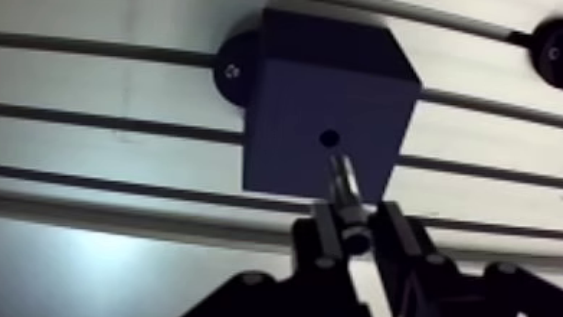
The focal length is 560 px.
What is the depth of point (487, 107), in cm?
34.1
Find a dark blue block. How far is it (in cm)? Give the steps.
Pixel: (336, 85)
Opposite edges: (253, 98), (408, 123)
Size in pixels = √((408 − 253)² + (123 − 98)²) = 157 px
Real size ≈ 7.6 cm
Distance = focal length × real size ÷ size in pixels = 560 × 7.6 ÷ 157 = 27.1 cm
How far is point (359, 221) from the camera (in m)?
0.171
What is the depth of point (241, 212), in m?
0.382
